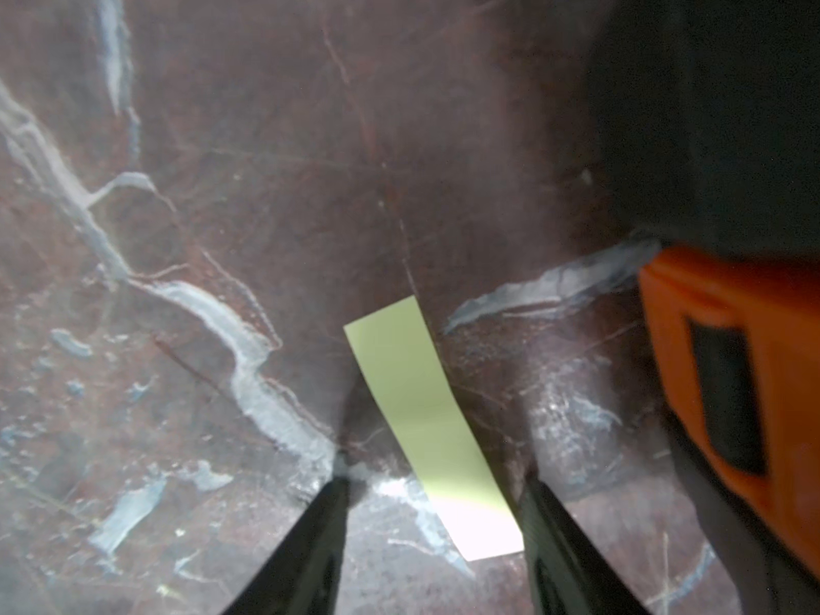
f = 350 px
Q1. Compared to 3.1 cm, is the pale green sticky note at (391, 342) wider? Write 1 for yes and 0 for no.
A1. 0

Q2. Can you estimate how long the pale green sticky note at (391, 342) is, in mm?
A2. 76 mm.

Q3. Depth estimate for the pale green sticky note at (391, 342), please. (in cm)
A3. 9 cm.

